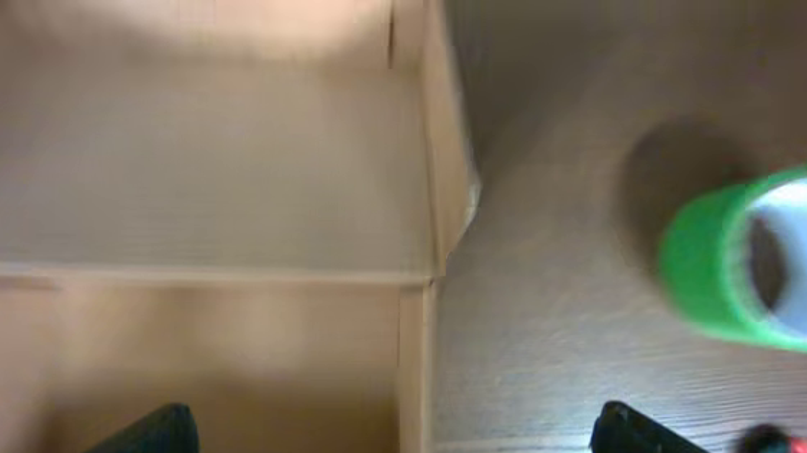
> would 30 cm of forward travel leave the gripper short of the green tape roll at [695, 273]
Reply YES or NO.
NO.
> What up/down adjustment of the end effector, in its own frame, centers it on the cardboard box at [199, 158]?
The gripper should go 2.6 cm up.
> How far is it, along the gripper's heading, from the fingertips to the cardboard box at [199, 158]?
11.8 cm.
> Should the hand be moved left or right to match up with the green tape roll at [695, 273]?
The green tape roll at [695, 273]? right.
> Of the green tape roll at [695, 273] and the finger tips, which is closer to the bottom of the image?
The finger tips are nearer the bottom of the image than the green tape roll at [695, 273].
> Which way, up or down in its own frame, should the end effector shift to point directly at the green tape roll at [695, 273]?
The gripper should go down.
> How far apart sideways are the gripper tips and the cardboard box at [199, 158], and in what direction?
That's 8.2 cm to the left.
